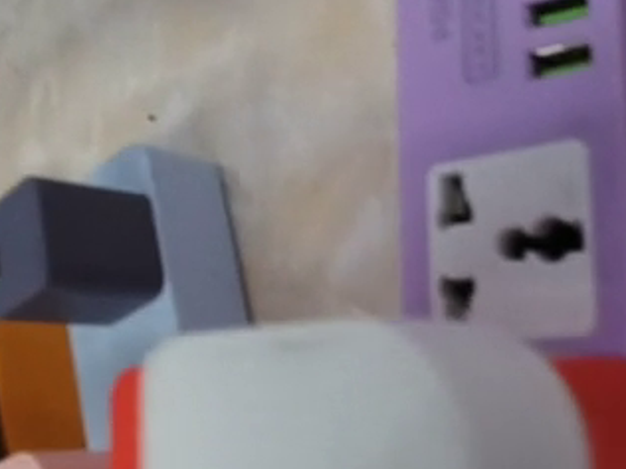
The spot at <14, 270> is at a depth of 229 mm.
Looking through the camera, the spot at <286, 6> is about 265 mm away.
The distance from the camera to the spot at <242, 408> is 102 mm.
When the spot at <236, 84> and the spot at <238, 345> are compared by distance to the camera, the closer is the spot at <238, 345>.
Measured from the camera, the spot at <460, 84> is 185 mm away.
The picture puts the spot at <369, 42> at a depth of 243 mm.
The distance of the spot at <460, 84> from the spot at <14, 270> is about 111 mm.
